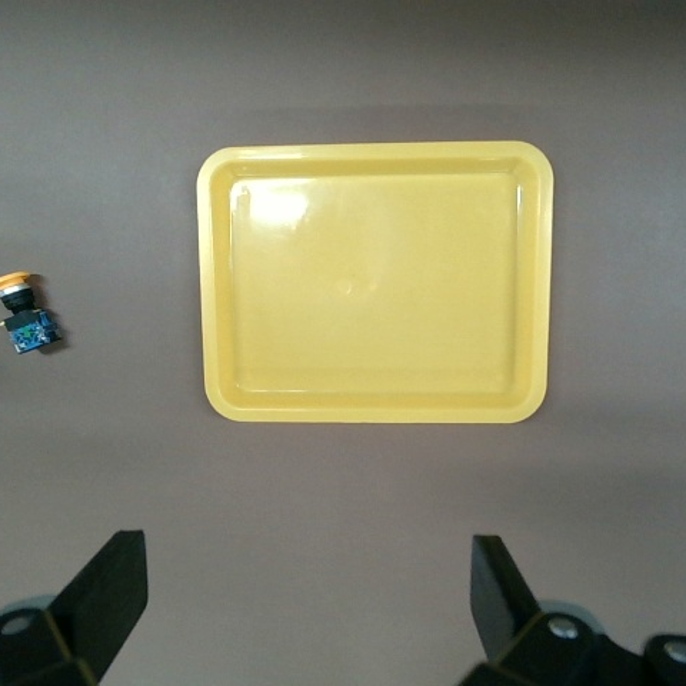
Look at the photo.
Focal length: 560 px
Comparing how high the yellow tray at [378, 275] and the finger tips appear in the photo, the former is higher.
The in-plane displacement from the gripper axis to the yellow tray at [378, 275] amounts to 4.1 cm to the right and 8.4 cm up.
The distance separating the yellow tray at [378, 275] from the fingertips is 41.1 cm.
